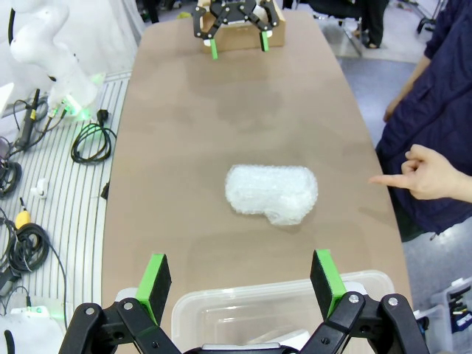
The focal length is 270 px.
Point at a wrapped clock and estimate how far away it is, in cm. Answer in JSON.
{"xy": [271, 195], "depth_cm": 43.7}
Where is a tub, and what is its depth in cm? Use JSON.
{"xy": [221, 314], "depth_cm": 43.1}
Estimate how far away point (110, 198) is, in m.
0.534
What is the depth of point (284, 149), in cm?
56.4
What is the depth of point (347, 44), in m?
2.072
